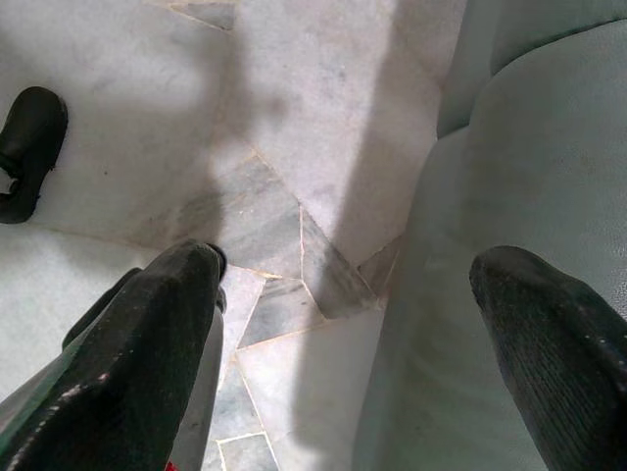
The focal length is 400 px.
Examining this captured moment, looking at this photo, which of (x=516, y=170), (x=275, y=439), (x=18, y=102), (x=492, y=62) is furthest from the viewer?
(x=275, y=439)

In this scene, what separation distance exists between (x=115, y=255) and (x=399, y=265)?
44.0 centimetres

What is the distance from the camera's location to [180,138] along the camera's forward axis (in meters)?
0.624

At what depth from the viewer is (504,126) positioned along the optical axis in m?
0.330

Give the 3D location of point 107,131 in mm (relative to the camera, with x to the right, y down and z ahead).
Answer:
(-309, -144, 607)

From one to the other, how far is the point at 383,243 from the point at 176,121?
1.278 ft

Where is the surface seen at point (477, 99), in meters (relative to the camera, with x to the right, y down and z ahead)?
(0.156, -0.120, 0.377)

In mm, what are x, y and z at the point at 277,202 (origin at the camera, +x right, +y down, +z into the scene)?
(-56, -41, 658)

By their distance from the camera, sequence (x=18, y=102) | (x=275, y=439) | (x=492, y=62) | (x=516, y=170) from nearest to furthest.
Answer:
(x=516, y=170) → (x=492, y=62) → (x=18, y=102) → (x=275, y=439)

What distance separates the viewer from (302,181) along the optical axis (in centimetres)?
66.0

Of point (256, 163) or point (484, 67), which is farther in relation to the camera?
point (256, 163)

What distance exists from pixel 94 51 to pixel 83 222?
0.253 meters

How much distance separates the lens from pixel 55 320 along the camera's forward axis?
2.044 ft

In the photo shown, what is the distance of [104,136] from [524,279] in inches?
25.67

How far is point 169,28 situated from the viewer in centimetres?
60.3

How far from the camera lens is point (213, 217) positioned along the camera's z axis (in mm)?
644

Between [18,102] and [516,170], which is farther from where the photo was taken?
[18,102]

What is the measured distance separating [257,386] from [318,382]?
106mm

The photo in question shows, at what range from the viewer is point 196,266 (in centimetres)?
8.6

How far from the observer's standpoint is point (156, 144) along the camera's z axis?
0.619 meters

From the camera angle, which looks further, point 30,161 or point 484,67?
point 30,161

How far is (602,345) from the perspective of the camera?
6.2 cm

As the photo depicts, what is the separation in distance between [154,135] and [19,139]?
0.176 m
